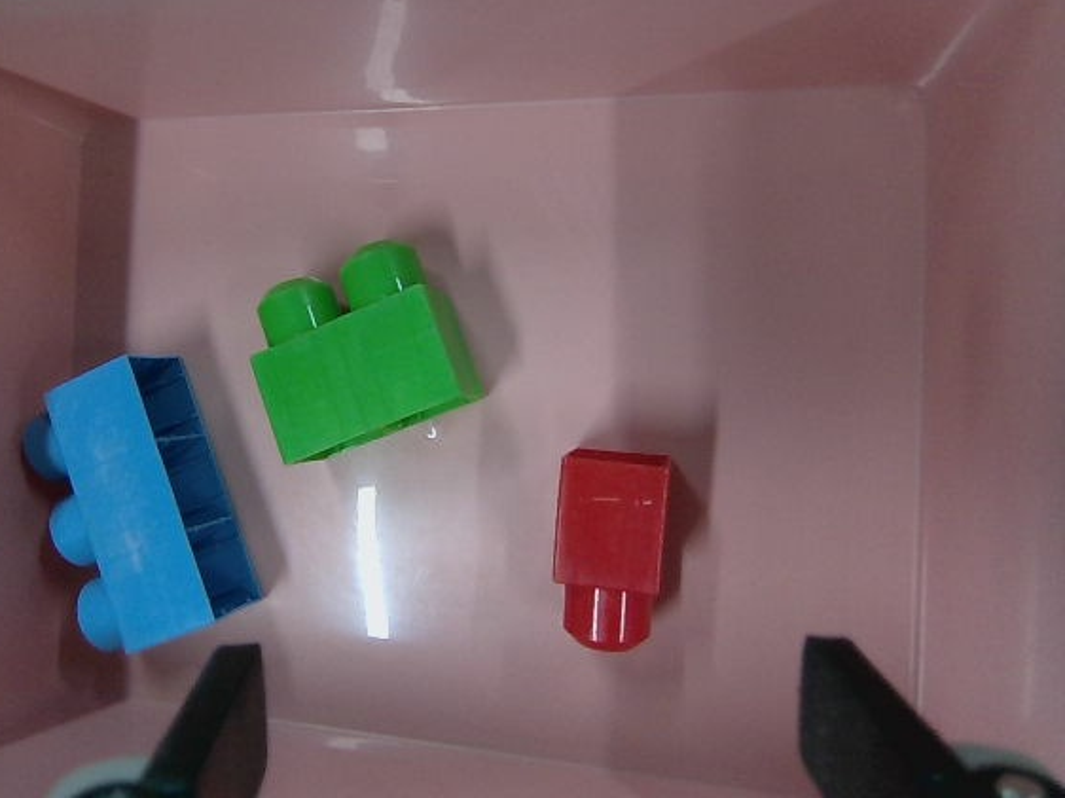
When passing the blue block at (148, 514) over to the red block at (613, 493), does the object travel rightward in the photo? yes
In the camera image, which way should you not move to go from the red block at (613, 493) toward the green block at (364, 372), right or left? right
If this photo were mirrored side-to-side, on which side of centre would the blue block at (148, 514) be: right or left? right
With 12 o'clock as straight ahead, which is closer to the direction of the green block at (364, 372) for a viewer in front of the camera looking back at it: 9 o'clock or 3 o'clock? 3 o'clock
